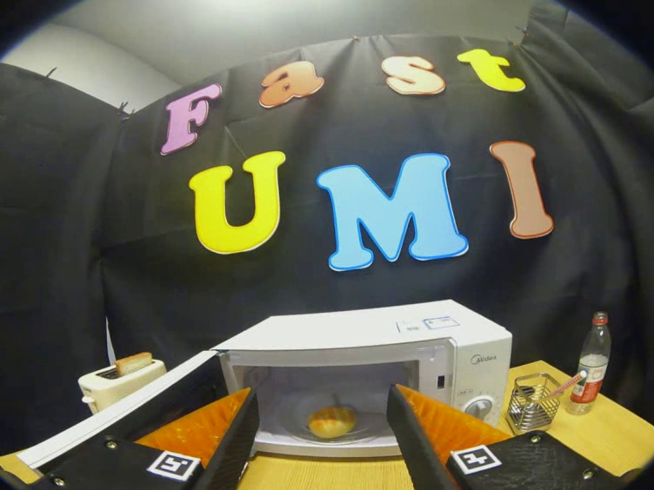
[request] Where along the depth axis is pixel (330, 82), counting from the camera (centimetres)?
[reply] 72.6
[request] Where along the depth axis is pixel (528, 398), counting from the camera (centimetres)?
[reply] 26.8
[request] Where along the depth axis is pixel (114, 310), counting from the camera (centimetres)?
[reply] 73.6
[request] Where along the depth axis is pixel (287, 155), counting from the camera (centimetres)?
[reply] 72.3
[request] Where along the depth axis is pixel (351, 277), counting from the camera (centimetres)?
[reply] 64.4
